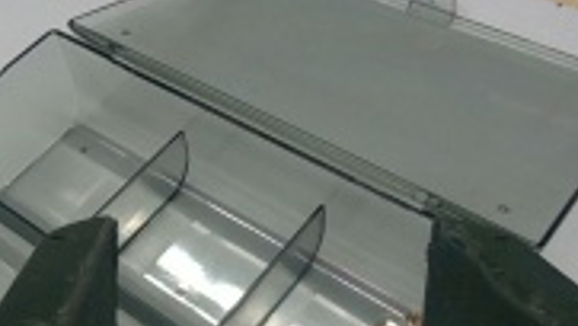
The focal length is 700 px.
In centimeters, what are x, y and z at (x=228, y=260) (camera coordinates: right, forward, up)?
(-2.1, 23.3, -3.3)

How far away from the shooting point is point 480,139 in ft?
0.864

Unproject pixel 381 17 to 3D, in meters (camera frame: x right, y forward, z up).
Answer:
(0.039, 0.312, 0.062)

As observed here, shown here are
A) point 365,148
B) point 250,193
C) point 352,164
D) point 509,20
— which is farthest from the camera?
point 509,20

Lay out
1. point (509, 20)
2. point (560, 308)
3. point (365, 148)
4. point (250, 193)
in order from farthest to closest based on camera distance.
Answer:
point (509, 20) → point (365, 148) → point (250, 193) → point (560, 308)

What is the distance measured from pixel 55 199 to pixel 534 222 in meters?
0.170

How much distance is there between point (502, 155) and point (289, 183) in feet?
0.272

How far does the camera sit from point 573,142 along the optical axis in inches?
10.22

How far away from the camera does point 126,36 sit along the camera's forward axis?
30.7 centimetres

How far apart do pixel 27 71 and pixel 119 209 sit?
2.35 inches

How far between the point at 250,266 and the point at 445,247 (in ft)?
0.465

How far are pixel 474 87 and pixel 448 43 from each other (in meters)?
0.027

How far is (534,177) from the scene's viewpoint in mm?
251

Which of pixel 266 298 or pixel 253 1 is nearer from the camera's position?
pixel 266 298

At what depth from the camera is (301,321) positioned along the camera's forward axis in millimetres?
214

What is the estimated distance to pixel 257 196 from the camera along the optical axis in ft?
0.792

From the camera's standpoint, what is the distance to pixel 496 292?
83mm

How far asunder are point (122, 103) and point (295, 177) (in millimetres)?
80

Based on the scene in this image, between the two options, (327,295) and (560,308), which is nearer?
(560,308)

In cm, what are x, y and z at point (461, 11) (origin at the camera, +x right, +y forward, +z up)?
(7.2, 31.1, 6.3)

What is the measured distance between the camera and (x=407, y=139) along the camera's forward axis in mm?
266

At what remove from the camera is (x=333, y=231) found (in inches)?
8.94

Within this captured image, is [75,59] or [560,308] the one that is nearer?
[560,308]
